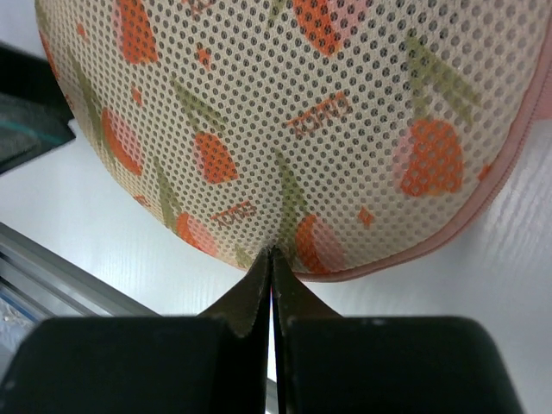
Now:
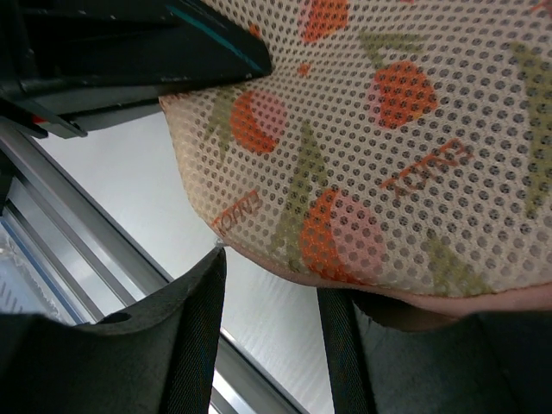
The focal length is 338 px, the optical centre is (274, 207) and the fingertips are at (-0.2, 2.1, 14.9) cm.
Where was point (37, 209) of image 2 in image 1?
[23, 277]
